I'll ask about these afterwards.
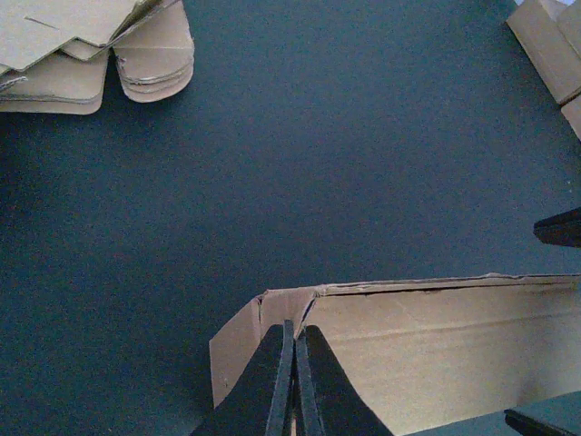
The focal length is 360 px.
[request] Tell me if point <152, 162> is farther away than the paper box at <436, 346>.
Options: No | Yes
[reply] Yes
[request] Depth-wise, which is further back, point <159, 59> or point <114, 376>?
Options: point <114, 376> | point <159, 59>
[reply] point <159, 59>
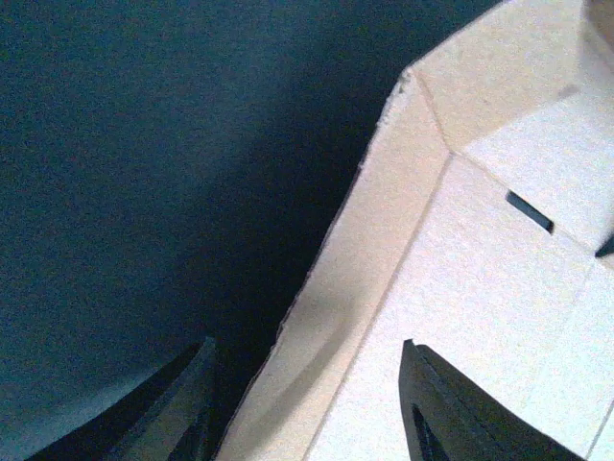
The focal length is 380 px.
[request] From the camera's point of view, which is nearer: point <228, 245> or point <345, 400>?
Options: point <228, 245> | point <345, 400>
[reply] point <228, 245>
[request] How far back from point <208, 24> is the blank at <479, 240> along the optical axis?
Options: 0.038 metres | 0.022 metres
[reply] 0.038 metres
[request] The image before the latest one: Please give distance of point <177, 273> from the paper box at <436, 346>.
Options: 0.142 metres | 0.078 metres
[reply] 0.142 metres
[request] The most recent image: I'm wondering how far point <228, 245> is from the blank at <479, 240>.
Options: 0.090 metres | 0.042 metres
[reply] 0.090 metres
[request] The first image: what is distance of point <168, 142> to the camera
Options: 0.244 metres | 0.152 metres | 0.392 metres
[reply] 0.244 metres
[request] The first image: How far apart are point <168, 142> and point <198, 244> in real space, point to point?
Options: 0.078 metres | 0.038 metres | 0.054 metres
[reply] 0.078 metres
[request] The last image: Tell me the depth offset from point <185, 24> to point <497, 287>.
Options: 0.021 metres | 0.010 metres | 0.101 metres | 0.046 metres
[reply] 0.046 metres
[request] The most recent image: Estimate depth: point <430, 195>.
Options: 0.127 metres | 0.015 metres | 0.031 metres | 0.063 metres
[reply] 0.127 metres
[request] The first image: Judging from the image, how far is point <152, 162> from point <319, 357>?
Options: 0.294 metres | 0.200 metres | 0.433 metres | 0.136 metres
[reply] 0.200 metres
